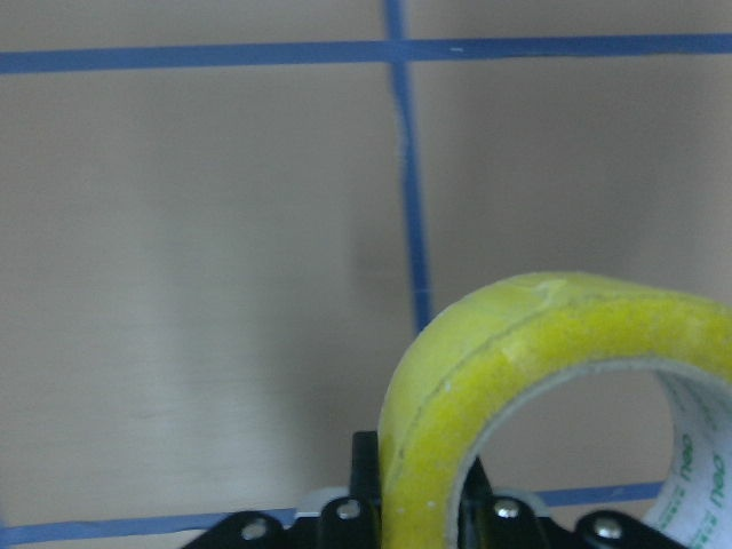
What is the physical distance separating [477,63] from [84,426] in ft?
0.944

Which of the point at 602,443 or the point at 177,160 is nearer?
the point at 177,160

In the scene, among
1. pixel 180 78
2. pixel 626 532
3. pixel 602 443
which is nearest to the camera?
pixel 626 532

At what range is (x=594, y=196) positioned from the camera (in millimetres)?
287

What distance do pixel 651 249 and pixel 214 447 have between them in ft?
0.875

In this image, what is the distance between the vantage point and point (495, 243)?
0.288 meters

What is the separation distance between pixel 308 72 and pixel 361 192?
0.066 meters

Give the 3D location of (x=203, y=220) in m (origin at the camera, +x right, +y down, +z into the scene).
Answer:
(-0.087, -0.030, 0.278)

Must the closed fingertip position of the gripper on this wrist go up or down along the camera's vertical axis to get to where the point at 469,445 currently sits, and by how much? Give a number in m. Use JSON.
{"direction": "up", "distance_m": 0.020}

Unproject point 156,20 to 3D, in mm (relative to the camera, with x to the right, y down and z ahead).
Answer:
(-105, -127, 262)

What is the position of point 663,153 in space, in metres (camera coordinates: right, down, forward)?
(0.159, -0.066, 0.285)

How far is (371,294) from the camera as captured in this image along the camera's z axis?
289mm

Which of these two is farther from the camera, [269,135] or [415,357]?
[269,135]

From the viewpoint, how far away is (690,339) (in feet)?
0.386

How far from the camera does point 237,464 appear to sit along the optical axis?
0.983ft

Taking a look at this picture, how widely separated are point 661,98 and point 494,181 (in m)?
0.098

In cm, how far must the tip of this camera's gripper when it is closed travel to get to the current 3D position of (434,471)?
4.3

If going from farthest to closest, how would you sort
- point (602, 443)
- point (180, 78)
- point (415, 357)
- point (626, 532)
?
point (602, 443)
point (180, 78)
point (415, 357)
point (626, 532)

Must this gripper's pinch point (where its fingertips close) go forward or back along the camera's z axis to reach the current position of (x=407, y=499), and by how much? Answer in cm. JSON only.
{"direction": "back", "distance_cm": 3.8}

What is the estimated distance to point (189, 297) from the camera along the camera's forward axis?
0.932 feet

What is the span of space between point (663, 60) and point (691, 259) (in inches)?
4.27

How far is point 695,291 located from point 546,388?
0.231 m

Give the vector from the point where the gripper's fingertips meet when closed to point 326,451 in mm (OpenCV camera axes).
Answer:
(-37, 42, 141)

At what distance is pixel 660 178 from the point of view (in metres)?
0.287

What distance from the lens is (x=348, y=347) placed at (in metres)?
0.293

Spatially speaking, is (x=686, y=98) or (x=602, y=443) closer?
(x=686, y=98)

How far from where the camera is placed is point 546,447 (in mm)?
307
